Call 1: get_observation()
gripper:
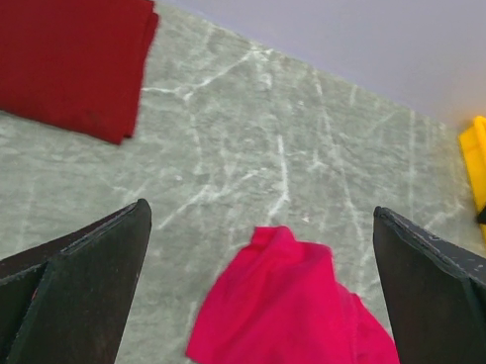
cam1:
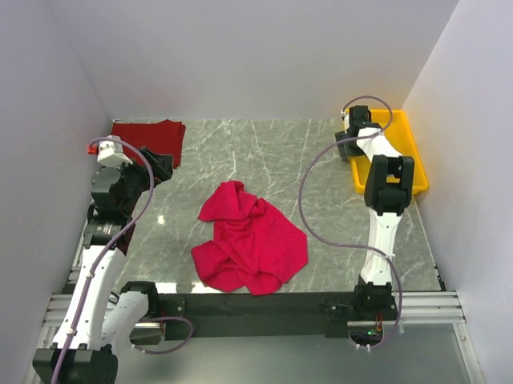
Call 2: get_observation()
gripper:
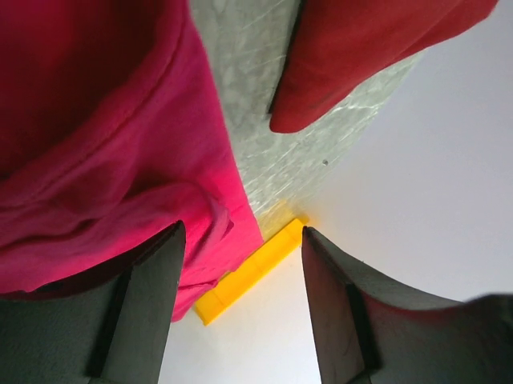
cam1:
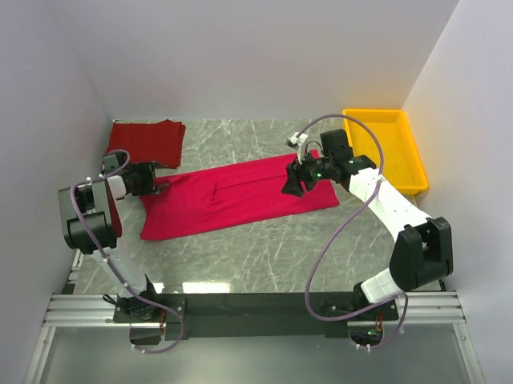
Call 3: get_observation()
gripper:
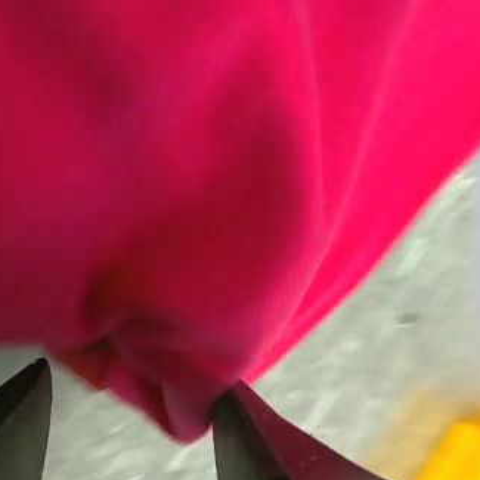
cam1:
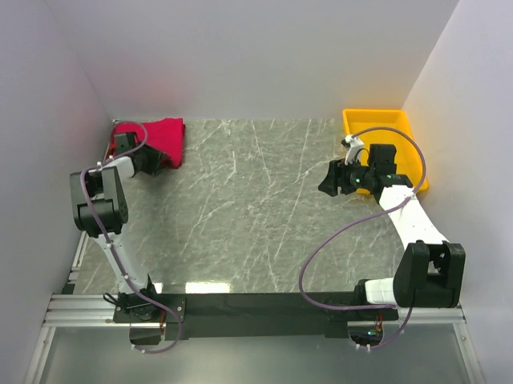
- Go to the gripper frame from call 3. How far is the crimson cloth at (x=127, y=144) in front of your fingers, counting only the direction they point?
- roughly 2.6 centimeters
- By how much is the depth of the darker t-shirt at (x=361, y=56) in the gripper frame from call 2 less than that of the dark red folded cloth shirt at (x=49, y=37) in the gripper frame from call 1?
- 27.8 centimeters
